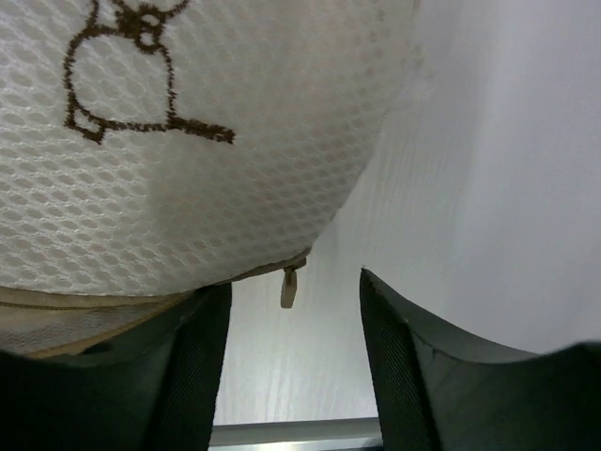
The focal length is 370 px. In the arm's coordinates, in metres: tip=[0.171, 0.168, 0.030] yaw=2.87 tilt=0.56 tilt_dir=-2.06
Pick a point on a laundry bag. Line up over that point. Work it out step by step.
Laundry bag: pixel (186, 140)
Going straight down, the gripper lands at: (287, 254)
Error right in the image ≈ -0.031 m
Error up in the image ≈ 0.059 m
Image right, in the arm's axes = (cos(yaw), sin(yaw)) = (cos(2.87), sin(2.87)) = (-0.963, 0.268)
Image up, in the arm's axes = (-sin(yaw), cos(yaw)) = (-0.268, -0.963)
Move = error right * image right + error up * image up = -0.031 * (-0.963, 0.268) + 0.059 * (-0.268, -0.963) = (0.014, -0.065) m
Target = tip + move = (0.171, 0.168) + (0.014, -0.065) = (0.185, 0.103) m
Distance to move = sqrt(0.014^2 + (-0.065)^2) = 0.066 m
Lined up before the move (within 0.02 m)? 0.066 >= 0.02, so no
